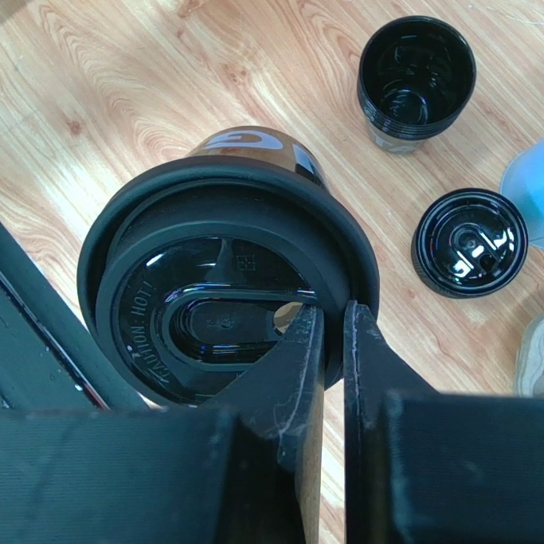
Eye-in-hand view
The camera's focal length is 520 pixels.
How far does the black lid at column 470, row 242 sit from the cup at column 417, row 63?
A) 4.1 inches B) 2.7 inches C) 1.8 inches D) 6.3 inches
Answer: D
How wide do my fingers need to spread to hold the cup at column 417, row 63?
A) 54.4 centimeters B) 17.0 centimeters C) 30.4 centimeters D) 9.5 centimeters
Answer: D
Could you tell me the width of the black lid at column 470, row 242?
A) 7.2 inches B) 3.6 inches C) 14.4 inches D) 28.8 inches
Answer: B
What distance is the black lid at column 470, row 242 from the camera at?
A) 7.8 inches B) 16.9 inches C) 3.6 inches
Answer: B
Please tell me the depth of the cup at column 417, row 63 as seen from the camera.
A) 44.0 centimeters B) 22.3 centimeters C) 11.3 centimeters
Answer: A
